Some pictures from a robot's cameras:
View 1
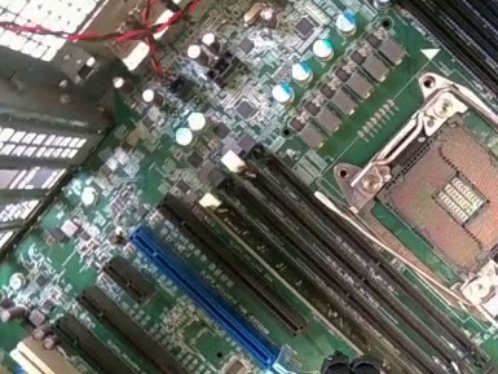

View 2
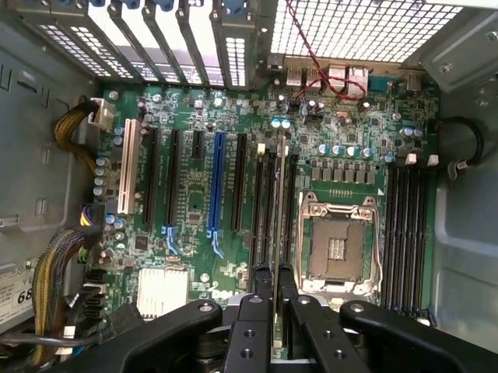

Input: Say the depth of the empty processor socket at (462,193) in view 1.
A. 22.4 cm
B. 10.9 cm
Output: A
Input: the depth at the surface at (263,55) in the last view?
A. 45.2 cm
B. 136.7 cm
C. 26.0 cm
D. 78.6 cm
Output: C
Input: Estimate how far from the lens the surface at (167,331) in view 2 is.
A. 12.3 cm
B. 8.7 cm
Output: B
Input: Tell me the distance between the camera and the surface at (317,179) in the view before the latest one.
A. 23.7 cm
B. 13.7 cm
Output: A
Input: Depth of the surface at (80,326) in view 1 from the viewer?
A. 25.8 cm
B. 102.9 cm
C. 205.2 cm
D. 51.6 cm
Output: A
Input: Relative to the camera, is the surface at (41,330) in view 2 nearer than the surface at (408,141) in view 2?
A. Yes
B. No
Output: A
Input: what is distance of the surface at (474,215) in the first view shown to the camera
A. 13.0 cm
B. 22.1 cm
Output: B
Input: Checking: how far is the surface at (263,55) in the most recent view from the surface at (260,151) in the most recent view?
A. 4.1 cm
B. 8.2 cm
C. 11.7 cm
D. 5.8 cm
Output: B
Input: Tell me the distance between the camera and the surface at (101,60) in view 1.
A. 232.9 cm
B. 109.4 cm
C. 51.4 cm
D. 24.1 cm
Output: D
